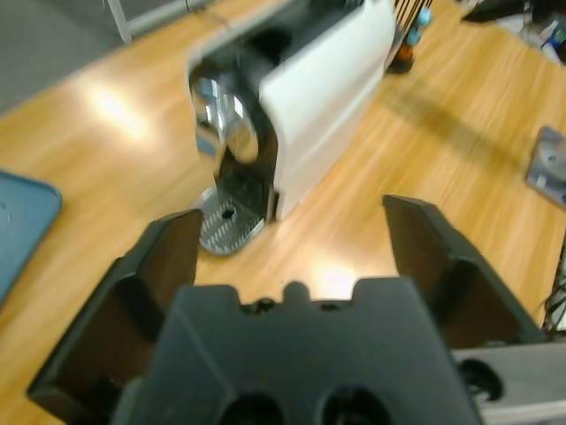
3D distance between the point at x=157, y=113 and the point at x=521, y=166:
64 cm
range the point at x=223, y=47 to the point at x=530, y=221:
52 cm
depth of the point at x=546, y=211:
44 cm
camera range to the point at x=530, y=221:
43 cm
closer one (the point at x=157, y=113, the point at x=75, y=233):
The point at x=75, y=233
distance camera to the point at x=493, y=159:
47 cm
the point at x=223, y=47 depth value:
18 cm
Euclidean distance the point at x=75, y=233 to the point at x=493, y=159:
67 cm
